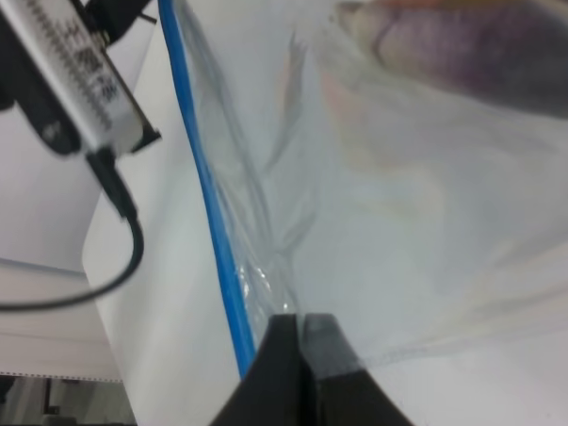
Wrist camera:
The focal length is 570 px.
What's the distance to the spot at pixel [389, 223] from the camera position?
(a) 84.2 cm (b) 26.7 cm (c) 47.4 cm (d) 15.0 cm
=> b
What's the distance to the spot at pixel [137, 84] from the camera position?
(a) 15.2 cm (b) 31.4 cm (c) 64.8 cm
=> c
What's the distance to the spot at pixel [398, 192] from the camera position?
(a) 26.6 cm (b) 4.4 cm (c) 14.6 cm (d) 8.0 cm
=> a
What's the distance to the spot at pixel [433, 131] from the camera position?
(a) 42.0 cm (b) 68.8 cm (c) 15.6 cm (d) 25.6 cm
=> d
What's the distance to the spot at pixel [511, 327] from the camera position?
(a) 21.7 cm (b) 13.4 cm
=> a
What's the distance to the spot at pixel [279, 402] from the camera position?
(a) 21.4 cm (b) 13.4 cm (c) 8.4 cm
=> c
